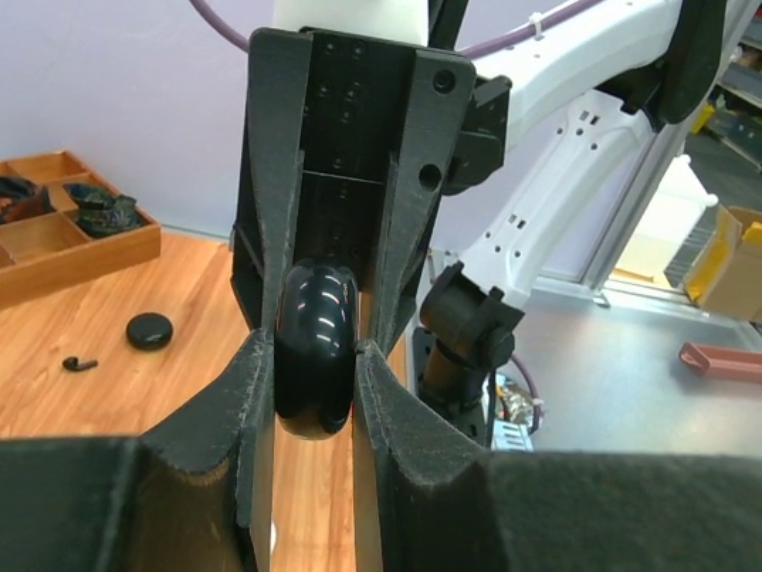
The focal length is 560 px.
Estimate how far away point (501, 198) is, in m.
0.811
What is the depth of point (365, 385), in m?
0.105
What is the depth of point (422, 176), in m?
0.195
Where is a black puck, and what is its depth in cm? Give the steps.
Position in the image: (148, 332)
Endpoints: (127, 331), (172, 331)
Span in pixels = 172 - 127 = 45 px
Real span ~ 4.7 cm
Depth = focal length * real span / span in pixels = 560 * 4.7 / 45 = 58.5 cm
